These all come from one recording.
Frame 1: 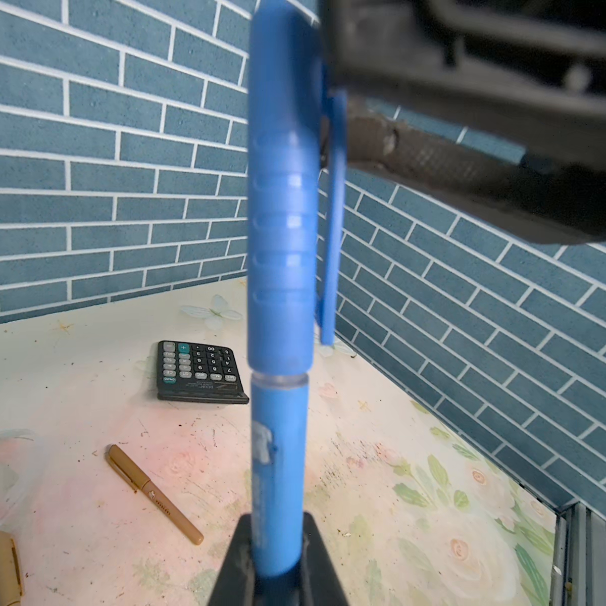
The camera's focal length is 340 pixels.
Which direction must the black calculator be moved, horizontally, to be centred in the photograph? right
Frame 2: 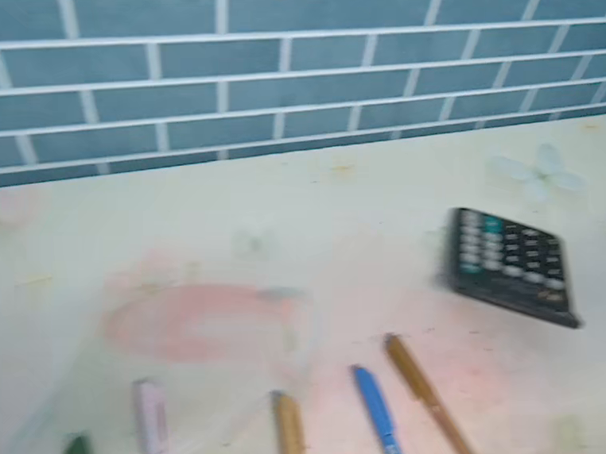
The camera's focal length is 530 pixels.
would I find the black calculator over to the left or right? right
